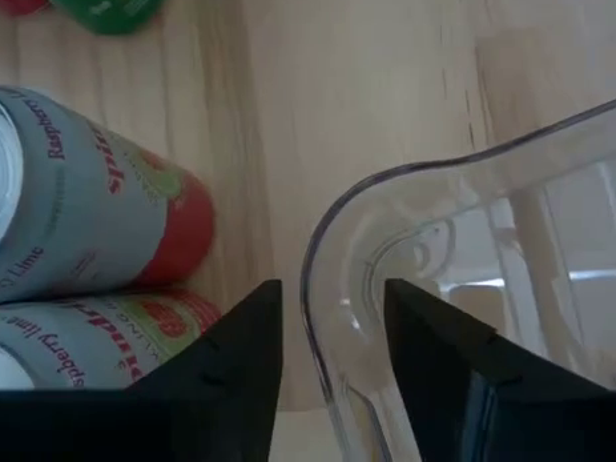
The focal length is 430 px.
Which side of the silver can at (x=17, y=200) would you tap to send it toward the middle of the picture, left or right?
left
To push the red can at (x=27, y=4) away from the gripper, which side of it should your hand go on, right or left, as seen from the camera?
right
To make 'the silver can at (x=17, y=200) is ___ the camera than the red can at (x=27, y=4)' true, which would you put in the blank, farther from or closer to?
closer to
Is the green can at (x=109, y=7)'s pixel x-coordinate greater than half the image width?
no
